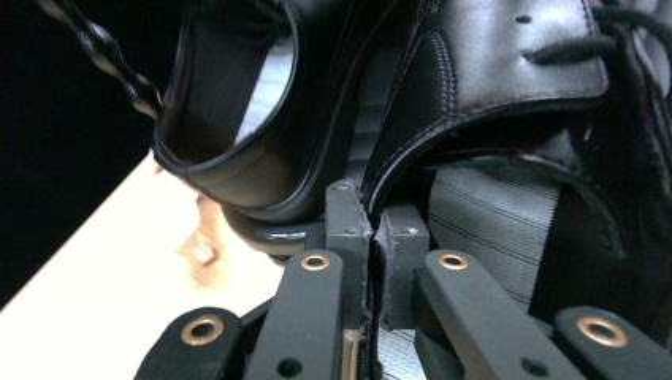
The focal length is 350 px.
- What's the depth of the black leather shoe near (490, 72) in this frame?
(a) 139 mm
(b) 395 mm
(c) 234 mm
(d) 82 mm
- d
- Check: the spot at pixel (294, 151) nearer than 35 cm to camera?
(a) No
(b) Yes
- b
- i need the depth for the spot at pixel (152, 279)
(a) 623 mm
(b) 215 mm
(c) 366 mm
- c
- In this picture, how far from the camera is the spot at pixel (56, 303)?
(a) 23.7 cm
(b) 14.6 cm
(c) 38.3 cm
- c
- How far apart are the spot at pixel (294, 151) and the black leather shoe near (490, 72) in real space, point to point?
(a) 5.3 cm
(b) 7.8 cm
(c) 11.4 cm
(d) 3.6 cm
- c
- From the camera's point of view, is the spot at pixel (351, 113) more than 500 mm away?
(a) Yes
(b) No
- b
